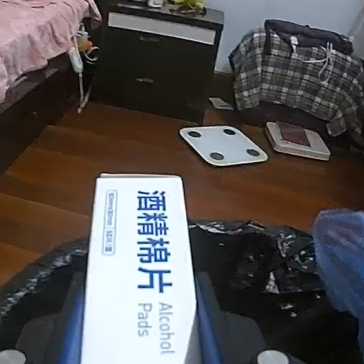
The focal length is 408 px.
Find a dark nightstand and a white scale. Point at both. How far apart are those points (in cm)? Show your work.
Dark nightstand: pixel (158, 52), depth ≈ 164.9 cm
White scale: pixel (224, 145), depth ≈ 163.1 cm
Offset in the image plane ≈ 47.7 cm
Depth offset = 164.9 - 163.1 = 1.8 cm
Total distance = sqrt(offset in the image plane^2 + depth offset^2) = sqrt(47.7^2 + 1.8^2) = 47.7 cm
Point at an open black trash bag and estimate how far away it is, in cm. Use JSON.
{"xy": [33, 290], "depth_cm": 27.9}
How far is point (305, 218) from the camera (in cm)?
129.4
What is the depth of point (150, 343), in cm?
9.6
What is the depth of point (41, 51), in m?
1.35
